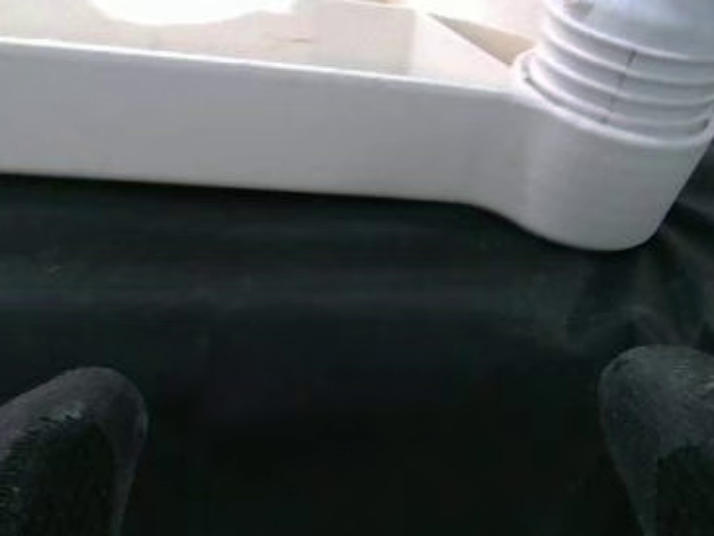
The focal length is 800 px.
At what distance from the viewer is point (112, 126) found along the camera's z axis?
0.661 feet

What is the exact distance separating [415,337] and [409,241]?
3.3 cm

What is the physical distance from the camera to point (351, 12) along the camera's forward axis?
0.245m

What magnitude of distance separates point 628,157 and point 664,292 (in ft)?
0.141

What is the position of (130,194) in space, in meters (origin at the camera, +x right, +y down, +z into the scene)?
(-0.061, -0.019, 0.212)

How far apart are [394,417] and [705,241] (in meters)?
0.122

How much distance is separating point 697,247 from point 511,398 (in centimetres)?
8.8

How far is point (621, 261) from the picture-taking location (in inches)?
9.15

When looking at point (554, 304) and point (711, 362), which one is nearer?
point (711, 362)

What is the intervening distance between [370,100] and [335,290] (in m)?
0.050

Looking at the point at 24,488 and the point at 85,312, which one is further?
the point at 85,312

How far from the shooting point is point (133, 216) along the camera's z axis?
8.12 inches

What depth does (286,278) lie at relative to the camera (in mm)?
199

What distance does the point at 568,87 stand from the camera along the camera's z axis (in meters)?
0.208

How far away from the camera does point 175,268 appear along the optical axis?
0.195 m

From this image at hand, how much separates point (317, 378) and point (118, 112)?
83mm

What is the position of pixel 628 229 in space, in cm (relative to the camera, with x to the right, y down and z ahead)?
(7.4, -1.0, 22.4)

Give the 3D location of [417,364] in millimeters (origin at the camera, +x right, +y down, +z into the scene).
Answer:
(15, 24, 196)

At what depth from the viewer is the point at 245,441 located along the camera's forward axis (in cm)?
18.6

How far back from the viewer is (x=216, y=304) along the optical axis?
18.9cm
